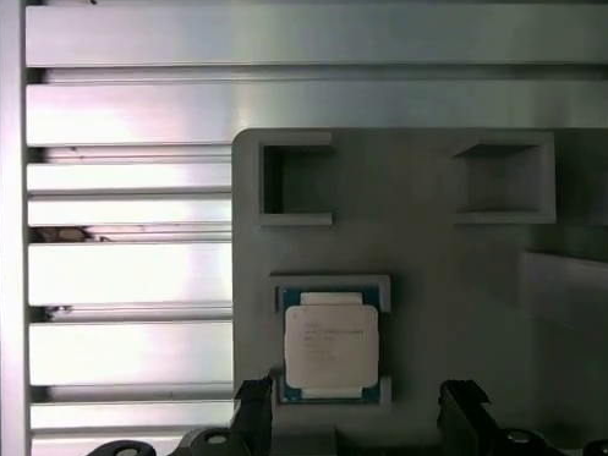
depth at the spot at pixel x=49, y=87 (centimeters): 24
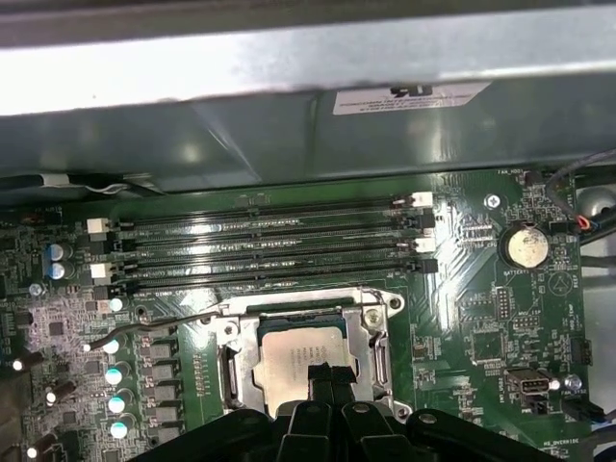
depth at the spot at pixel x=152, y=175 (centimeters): 15
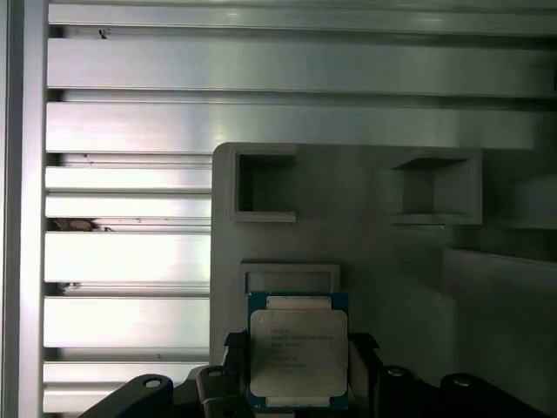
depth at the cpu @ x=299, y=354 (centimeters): 14
